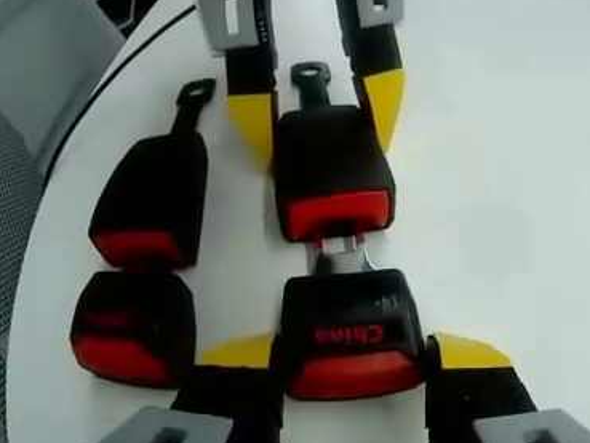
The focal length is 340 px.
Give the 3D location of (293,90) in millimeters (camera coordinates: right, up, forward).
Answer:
(-3, 88, 216)

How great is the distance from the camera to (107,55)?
11.89 inches

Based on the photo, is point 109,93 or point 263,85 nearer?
point 263,85

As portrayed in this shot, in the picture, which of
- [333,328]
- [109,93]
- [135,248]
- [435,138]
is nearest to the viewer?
[333,328]

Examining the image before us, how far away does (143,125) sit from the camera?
0.228 meters

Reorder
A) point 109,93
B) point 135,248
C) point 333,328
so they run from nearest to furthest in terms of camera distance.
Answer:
point 333,328 < point 135,248 < point 109,93

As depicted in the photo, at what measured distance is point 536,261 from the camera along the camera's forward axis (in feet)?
0.461

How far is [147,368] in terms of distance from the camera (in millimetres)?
109

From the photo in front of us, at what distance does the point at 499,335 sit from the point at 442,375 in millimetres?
68

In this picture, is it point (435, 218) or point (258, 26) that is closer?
point (258, 26)

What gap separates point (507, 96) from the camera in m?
0.207

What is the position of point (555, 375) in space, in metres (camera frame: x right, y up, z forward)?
(0.113, -0.073, 0.107)

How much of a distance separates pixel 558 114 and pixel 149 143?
11.21 inches

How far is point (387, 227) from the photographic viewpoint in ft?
0.477

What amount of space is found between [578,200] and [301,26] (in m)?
0.268

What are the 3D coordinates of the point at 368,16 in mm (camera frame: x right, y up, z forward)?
(31, 93, 131)

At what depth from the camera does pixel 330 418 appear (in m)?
0.115

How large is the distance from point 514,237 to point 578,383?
0.085 metres

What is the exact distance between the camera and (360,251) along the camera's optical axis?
0.462ft

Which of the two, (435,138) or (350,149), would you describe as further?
(435,138)

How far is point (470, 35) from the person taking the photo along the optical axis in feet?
0.831

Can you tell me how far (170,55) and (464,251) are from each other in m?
0.302

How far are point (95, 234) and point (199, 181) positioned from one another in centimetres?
5.7
